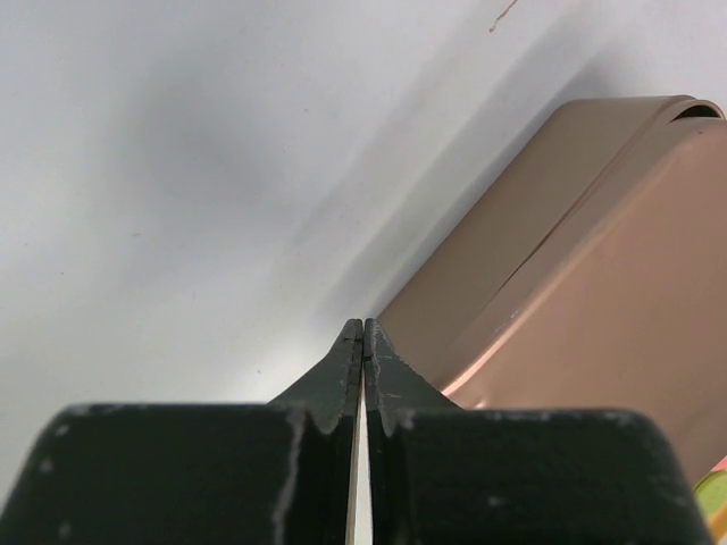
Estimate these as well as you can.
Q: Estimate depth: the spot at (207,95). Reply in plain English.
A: Judging by eye, the spot at (207,95) is 15.7 cm from the camera.
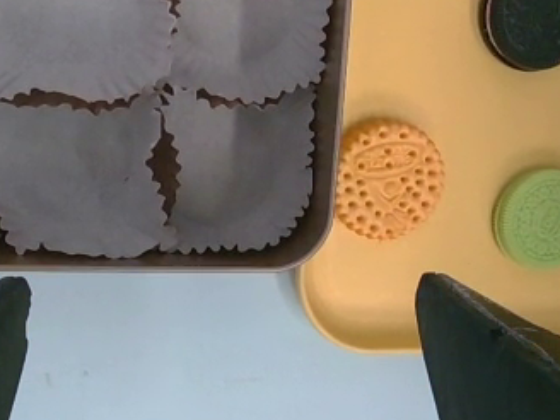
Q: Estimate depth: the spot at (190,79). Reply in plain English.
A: Judging by eye, the spot at (190,79) is 23.7 cm from the camera.
